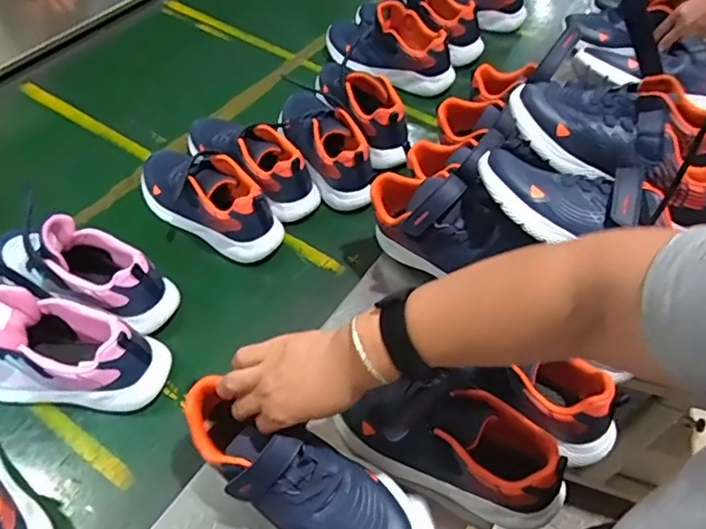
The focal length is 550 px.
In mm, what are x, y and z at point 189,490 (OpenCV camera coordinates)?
(-157, 218, 537)

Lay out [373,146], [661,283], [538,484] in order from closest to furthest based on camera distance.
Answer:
1. [661,283]
2. [538,484]
3. [373,146]

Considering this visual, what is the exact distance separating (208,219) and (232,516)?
0.373 meters

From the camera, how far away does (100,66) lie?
1136 millimetres

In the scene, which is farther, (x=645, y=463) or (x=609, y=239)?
(x=645, y=463)

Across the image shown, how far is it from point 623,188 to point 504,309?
0.260m

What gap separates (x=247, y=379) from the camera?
1.479ft

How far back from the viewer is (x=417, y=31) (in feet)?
3.227

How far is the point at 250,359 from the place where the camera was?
1.487 ft

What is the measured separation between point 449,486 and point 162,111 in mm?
971

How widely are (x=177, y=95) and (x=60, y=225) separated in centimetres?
58.9

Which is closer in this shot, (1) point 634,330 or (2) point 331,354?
(1) point 634,330

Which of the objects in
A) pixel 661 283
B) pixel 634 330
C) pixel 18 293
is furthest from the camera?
pixel 18 293

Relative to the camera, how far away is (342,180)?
0.779 meters

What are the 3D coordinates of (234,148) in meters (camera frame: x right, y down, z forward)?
(-0.168, -0.165, 0.786)

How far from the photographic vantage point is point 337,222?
812 mm

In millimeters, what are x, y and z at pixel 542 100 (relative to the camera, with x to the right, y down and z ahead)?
(206, -179, 591)

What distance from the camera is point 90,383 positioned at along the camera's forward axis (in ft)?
1.915

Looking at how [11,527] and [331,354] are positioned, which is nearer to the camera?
[331,354]

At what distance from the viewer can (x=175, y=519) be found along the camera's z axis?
524 mm

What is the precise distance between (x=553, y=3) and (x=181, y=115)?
0.875 metres

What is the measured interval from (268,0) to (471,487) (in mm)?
1156

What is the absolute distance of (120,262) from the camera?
71.4 centimetres
